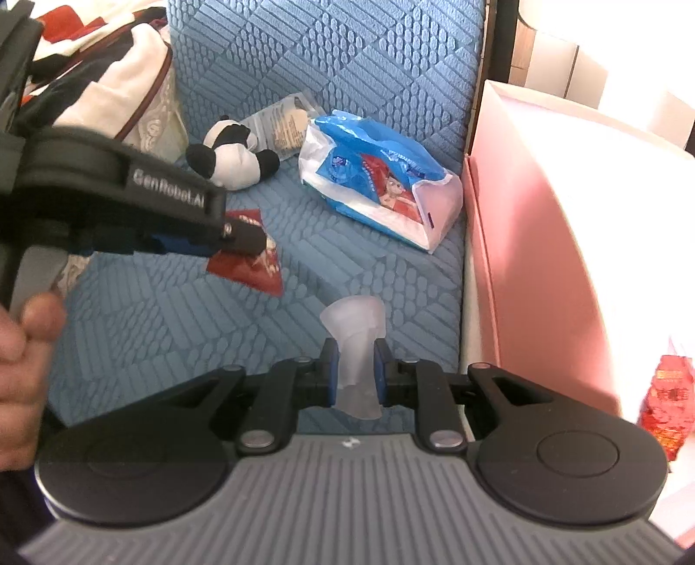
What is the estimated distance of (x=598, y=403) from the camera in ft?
0.25

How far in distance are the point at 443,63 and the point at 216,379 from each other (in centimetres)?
30.3

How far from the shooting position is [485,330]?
202 mm

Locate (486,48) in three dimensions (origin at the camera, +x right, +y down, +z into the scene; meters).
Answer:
(0.122, -0.201, 0.224)

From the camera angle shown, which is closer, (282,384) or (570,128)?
(282,384)

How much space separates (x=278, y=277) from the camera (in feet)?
0.65

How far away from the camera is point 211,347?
204mm

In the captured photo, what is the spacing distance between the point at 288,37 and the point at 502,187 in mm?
263

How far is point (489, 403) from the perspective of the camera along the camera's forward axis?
0.219 ft

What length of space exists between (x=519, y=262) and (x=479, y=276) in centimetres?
7.0

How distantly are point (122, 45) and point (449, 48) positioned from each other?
0.39m

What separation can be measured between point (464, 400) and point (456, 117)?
28.0cm

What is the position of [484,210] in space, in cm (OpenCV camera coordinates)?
(10.5, -4.6, 23.7)

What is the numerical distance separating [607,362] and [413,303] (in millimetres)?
158

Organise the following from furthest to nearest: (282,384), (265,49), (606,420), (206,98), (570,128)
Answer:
(206,98), (265,49), (570,128), (282,384), (606,420)

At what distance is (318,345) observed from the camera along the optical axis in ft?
0.68

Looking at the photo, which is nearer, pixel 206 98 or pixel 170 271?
pixel 170 271

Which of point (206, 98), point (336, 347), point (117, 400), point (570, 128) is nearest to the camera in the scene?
point (336, 347)

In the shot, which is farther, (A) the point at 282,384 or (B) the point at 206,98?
(B) the point at 206,98

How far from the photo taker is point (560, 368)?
10.5 cm

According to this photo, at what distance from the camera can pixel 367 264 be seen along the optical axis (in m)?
0.25

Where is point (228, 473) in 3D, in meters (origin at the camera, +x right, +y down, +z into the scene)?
(-0.022, 0.036, 0.045)

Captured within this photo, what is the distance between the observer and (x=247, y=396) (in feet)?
0.26
